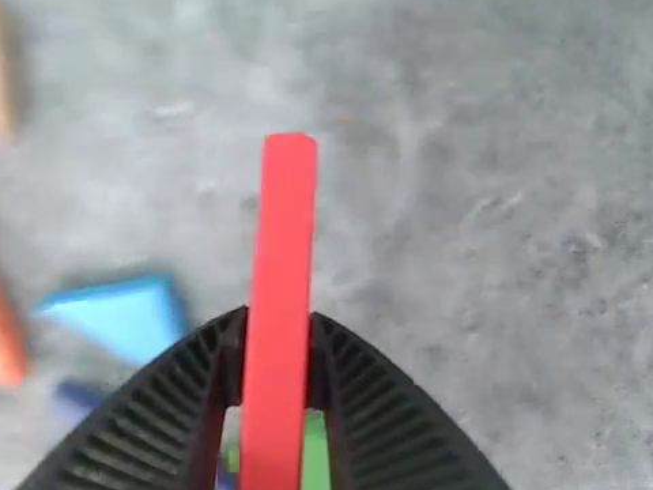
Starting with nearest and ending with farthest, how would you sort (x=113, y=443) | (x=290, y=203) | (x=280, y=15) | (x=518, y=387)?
(x=113, y=443) < (x=290, y=203) < (x=280, y=15) < (x=518, y=387)

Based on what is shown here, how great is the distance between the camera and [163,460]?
8.7 cm

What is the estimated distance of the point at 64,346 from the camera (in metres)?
0.180

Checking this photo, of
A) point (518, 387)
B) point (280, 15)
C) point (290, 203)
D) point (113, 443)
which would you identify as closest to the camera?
point (113, 443)

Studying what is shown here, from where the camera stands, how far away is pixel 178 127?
153 mm

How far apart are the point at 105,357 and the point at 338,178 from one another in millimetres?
88

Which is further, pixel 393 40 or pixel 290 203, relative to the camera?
pixel 393 40

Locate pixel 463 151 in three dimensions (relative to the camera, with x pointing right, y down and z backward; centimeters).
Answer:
(3.4, -2.3, -15.6)

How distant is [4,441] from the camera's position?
19.3 cm

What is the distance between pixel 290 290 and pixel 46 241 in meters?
0.093

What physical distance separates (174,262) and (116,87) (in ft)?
0.160

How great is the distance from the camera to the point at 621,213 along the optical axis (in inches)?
6.43

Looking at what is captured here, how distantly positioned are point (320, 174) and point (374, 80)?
2.7 centimetres

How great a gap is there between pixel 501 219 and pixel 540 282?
0.073ft

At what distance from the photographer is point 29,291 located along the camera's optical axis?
0.173 metres

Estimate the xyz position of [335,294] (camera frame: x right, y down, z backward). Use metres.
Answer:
(0.002, 0.014, -0.173)

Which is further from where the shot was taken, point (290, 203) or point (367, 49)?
point (367, 49)

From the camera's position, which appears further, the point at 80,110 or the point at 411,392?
the point at 80,110

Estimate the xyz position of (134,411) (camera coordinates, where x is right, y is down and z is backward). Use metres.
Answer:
(-0.029, 0.025, -0.094)

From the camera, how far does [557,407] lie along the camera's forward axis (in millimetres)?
189

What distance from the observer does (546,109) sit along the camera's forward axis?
0.498 ft

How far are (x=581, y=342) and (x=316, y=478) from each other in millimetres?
89

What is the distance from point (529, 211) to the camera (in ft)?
0.535
